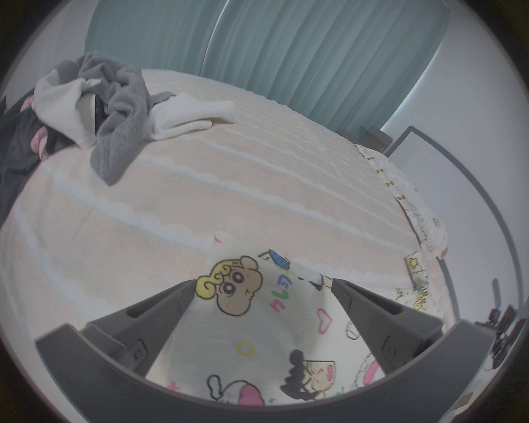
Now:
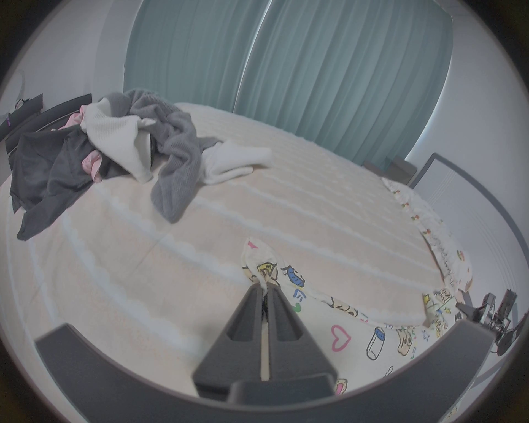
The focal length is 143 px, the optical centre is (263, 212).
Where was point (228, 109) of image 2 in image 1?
[193, 73]
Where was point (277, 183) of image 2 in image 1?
[240, 137]
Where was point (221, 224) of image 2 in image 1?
[167, 179]
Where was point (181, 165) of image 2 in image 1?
[124, 119]
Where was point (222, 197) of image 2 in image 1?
[171, 151]
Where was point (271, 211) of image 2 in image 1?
[230, 164]
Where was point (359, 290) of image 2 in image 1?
[338, 251]
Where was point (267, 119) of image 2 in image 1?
[237, 83]
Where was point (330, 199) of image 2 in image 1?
[301, 156]
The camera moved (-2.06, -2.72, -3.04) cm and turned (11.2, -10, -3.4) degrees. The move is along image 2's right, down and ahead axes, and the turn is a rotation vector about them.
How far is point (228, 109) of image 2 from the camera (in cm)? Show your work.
In image 1: (193, 73)
Lens distortion: too large to triangulate
Depth ≈ 105.2 cm
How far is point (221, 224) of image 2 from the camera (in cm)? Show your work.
In image 1: (167, 179)
Lens distortion: too large to triangulate
Depth ≈ 18.0 cm
